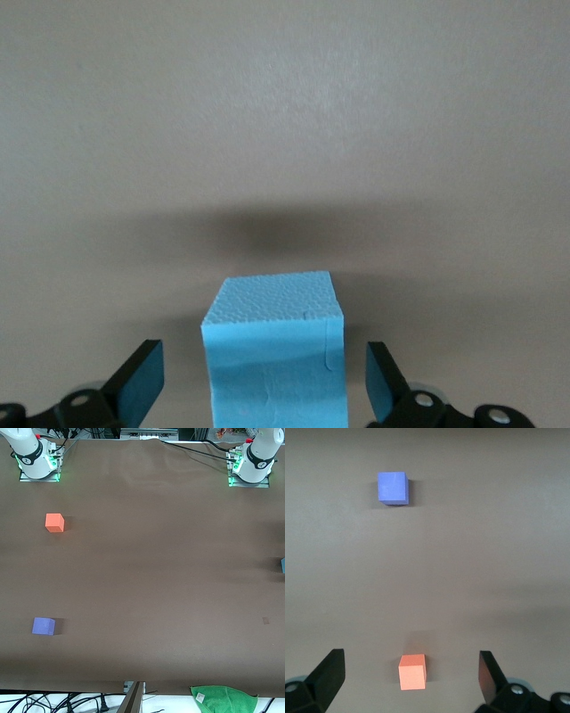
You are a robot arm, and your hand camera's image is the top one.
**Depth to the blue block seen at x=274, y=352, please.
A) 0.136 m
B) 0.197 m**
A

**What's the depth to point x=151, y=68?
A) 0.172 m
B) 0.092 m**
A

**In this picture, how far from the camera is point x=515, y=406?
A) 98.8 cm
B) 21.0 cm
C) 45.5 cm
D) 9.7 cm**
B

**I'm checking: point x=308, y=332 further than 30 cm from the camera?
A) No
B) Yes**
A

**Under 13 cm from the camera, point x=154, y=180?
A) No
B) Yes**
A

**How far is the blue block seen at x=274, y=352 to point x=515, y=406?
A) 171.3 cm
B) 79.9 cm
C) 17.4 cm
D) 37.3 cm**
C

